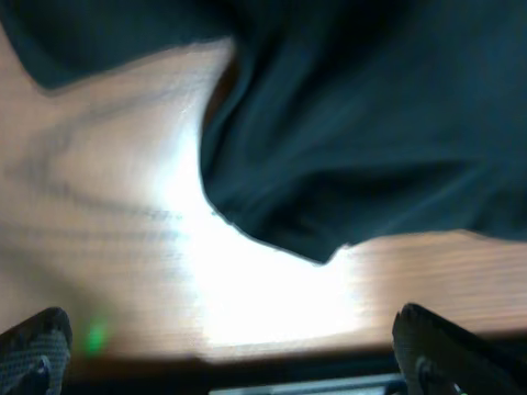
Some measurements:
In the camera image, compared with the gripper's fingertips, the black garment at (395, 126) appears higher.
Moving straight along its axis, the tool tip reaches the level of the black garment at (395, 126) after 4.0 inches.
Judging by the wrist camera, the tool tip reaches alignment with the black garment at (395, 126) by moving up.
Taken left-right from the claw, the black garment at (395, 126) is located 3.2 inches right.
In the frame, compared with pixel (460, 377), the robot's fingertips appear higher.
